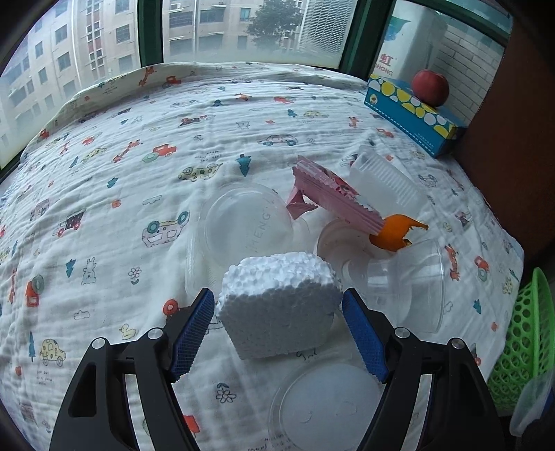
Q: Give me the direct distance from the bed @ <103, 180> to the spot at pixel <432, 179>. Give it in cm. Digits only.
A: 47.7
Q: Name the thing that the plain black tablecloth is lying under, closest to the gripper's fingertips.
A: A bumpy white block, but the cloth is white with small colourful prints.
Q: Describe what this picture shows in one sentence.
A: A dark two-fingered gripper is at a bumpy white block among clear plastic containers and scraps on a table with a patterned white cloth, near a window.
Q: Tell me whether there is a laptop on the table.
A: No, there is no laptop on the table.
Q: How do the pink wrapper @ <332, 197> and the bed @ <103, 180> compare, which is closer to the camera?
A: pink wrapper
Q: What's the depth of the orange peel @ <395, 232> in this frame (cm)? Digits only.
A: 14.4
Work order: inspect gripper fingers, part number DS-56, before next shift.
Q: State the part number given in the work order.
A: The part number is DS-56.
